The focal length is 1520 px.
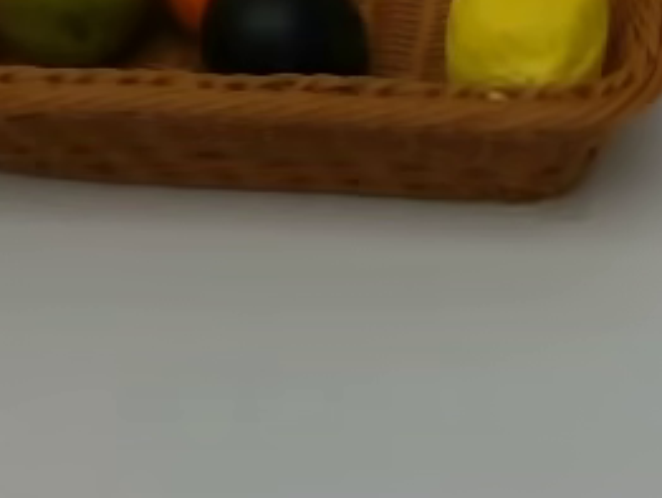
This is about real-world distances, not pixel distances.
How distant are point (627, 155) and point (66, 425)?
22.8cm

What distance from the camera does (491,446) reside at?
0.47 meters

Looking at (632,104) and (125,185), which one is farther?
(125,185)

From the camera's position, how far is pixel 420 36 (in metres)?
0.61

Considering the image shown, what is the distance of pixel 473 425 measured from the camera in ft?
1.57

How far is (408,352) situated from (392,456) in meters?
0.04

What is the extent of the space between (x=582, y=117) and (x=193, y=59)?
186mm

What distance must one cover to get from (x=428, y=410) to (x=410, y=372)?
0.058 ft

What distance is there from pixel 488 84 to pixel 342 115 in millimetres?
57

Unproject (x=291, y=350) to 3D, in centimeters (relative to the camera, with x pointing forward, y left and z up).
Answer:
(51.0, 1.3, -3.4)

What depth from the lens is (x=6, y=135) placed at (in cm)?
54.9

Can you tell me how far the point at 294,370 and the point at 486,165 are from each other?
98mm

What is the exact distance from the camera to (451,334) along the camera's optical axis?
1.666ft

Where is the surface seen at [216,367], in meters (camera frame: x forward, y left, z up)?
(0.508, 0.038, -0.039)

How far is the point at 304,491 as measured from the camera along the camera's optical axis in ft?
1.53

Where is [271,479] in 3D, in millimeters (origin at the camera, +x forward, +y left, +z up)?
(471, 19, -71)

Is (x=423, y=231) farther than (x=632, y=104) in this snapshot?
Yes

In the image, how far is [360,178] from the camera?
1.781 ft

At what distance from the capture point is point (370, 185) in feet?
1.80

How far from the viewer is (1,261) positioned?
0.56 meters
